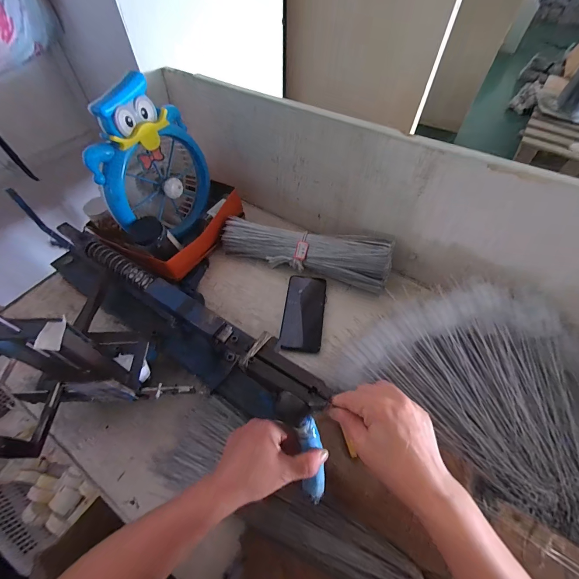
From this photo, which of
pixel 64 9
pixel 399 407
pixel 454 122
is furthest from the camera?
pixel 454 122

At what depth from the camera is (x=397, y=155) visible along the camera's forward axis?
0.47 m

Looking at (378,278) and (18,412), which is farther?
(18,412)

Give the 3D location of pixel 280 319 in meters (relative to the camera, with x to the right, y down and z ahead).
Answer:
(-0.016, 0.058, 0.557)

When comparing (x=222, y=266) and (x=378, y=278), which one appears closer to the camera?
(x=378, y=278)

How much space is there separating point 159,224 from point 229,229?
153mm

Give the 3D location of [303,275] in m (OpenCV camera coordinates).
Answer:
(0.030, -0.030, 0.608)

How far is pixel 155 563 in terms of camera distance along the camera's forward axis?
26.6 cm

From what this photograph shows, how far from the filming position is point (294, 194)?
0.64 meters

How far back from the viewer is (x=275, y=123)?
55.0cm

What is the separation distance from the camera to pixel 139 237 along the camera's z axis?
501mm

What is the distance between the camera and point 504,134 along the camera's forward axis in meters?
2.16

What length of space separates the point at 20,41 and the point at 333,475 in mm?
862

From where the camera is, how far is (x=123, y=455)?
432 millimetres

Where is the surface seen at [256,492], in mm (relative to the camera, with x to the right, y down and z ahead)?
(-35, 211, 301)

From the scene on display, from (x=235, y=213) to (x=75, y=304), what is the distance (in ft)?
1.20

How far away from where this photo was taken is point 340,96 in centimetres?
124.7

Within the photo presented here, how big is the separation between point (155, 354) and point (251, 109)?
1.554 ft

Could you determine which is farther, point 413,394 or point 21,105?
point 21,105

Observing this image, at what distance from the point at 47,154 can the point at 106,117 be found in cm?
54.3

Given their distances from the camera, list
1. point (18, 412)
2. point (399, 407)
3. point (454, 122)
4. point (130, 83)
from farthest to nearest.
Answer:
point (454, 122) > point (18, 412) > point (130, 83) > point (399, 407)

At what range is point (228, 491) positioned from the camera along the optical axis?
29.6 centimetres

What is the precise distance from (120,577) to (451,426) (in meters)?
0.41
